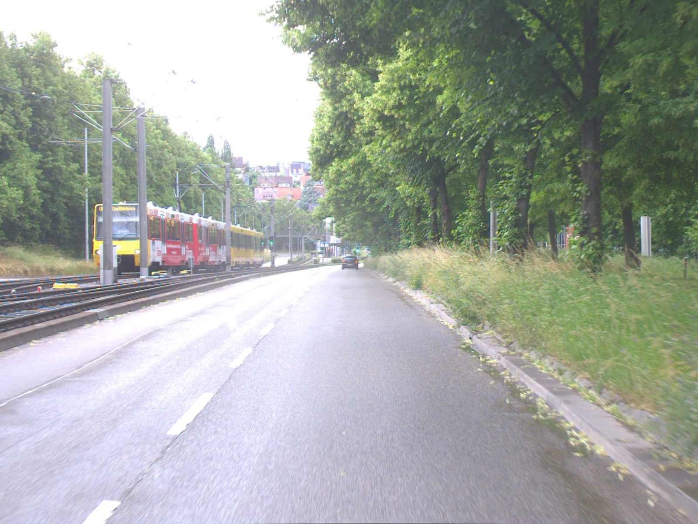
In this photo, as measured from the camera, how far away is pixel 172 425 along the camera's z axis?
1210 cm

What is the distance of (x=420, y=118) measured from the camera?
132 ft

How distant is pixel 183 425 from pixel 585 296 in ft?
20.2

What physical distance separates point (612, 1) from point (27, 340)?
353 inches

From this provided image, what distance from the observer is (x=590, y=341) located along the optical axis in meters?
15.1

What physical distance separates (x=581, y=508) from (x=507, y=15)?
13136mm

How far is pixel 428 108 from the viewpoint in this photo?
40.3 metres

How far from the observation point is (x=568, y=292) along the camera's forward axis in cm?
1783

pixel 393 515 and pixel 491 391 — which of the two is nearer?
pixel 393 515

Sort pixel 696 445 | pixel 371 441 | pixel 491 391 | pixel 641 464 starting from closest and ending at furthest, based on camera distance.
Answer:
pixel 696 445 → pixel 641 464 → pixel 371 441 → pixel 491 391

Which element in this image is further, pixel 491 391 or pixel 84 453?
pixel 491 391

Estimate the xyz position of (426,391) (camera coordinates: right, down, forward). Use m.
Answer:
(0.78, 1.30, 15.06)

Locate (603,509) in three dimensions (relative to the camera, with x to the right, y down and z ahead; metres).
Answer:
(1.46, 1.41, 8.57)

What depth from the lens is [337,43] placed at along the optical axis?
23.9 meters

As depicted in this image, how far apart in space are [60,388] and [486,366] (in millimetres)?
5643

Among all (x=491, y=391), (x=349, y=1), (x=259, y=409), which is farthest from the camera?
(x=349, y=1)

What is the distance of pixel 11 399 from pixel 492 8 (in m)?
9.14

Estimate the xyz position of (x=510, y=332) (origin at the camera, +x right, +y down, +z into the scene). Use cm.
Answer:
(217, 94, 2008)

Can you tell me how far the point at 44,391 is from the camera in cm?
1468

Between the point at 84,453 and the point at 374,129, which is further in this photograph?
the point at 374,129

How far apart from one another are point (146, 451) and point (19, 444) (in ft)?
3.17

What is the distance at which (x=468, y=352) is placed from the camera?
20367 millimetres

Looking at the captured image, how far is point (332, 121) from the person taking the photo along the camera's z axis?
203 ft
